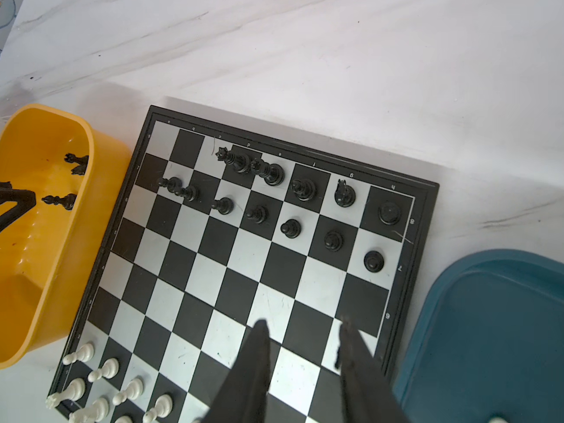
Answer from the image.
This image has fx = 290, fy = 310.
If the picture were mirrored vertically, on which side of the black pawn @ (290,227) would the white pawn @ (131,392) show up, right or left?
=> Left.
If the white pawn @ (131,392) is dragged toward the black pawn @ (290,227), which side of the white pawn @ (131,392) trails, right or left?
=> Left.
